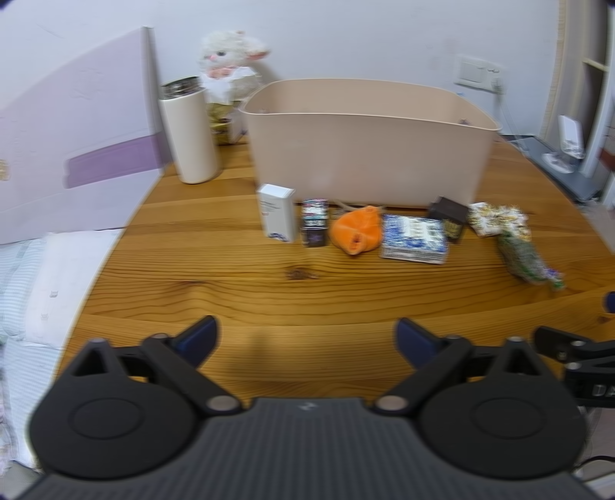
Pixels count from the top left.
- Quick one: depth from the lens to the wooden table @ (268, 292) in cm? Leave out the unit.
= 25.6
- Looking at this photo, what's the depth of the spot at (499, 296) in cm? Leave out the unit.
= 23.5
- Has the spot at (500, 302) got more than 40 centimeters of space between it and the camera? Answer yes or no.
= no
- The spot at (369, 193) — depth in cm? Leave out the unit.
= 31.5
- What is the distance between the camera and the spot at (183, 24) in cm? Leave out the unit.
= 49.7
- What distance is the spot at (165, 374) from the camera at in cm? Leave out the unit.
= 7.0
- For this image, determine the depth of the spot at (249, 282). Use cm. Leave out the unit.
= 26.5
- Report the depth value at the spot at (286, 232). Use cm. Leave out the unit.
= 29.0
